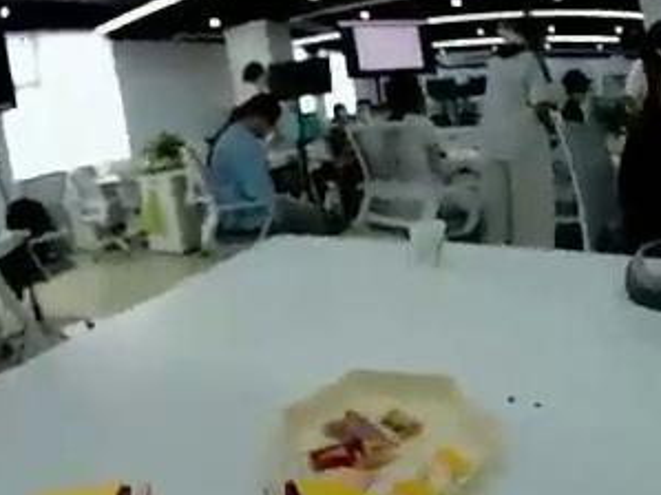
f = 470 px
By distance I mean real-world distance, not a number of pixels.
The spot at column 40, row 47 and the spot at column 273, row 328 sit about 17 ft from each other.
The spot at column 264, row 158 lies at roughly 8 ft from the camera.
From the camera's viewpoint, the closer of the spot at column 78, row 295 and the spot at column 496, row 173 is the spot at column 496, row 173.
